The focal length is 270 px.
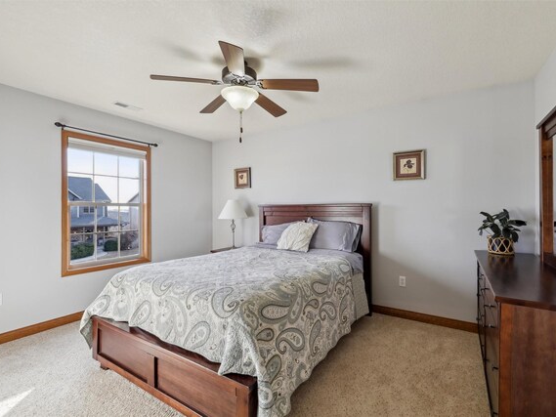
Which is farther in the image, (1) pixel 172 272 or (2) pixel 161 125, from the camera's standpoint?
(2) pixel 161 125

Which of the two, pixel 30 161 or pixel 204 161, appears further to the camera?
pixel 204 161

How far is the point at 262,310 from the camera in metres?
1.60

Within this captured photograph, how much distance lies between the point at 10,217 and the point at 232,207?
237cm

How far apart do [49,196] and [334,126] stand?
3.36 m

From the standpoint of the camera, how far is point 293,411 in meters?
1.71

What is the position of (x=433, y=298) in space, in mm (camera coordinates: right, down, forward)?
(1686, 974, 2891)

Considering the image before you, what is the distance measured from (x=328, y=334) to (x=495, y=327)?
1136 mm

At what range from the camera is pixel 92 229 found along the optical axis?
11.6 feet

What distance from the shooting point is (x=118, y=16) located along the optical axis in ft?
5.75

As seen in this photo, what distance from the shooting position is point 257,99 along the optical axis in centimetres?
232

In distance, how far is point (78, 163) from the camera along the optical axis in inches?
133

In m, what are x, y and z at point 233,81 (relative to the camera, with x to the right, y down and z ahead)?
(-0.33, -0.96, 2.09)

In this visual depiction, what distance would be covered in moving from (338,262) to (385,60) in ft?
5.92

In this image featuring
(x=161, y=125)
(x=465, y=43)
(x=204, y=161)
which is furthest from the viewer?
(x=204, y=161)

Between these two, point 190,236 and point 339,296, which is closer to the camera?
point 339,296

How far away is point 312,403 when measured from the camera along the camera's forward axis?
1764 millimetres

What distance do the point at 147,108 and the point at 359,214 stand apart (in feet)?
9.29

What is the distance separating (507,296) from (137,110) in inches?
152

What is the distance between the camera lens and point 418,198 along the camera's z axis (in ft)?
9.76

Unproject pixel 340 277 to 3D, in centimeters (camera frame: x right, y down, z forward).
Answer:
(58, 64, 250)

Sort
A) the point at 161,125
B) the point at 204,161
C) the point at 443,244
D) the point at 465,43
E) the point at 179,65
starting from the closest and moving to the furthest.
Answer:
the point at 465,43 → the point at 179,65 → the point at 443,244 → the point at 161,125 → the point at 204,161

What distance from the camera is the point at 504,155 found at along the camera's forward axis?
8.35ft
